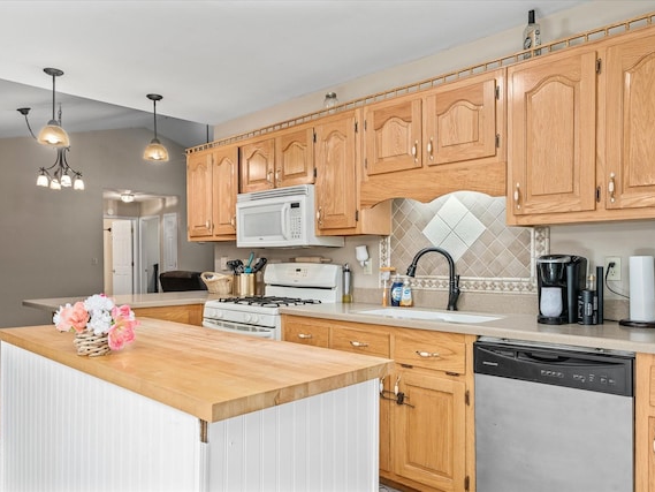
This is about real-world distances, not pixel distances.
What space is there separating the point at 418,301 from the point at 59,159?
614 cm

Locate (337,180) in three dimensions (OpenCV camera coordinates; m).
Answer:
(0.07, -0.42, 3.27)

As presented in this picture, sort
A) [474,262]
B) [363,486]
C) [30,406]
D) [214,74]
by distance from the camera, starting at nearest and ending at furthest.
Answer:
[363,486] < [30,406] < [474,262] < [214,74]

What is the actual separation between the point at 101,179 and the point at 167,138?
139cm

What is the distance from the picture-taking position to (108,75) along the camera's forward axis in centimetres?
349

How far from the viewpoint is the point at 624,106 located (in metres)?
2.07

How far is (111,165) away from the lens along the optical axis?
323 inches

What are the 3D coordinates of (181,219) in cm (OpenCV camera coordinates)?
(-265, -48, 919)

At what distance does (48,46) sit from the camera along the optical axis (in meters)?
2.99

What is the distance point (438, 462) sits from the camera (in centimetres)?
234

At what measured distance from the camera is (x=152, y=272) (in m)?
10.1

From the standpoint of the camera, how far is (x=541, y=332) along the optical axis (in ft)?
6.62

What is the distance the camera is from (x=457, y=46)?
9.78 ft

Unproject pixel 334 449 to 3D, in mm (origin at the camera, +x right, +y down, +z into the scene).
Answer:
(19, 564, 1403)

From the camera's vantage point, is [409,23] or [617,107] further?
[409,23]

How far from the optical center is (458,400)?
2264mm

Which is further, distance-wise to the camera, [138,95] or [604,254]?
[138,95]

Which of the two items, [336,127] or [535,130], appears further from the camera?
[336,127]

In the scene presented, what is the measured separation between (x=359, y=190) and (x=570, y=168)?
1258mm

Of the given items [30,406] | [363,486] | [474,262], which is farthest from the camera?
[474,262]

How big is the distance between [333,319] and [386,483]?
878mm

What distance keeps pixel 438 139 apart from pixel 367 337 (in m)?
1.11

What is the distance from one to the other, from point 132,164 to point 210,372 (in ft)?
25.8
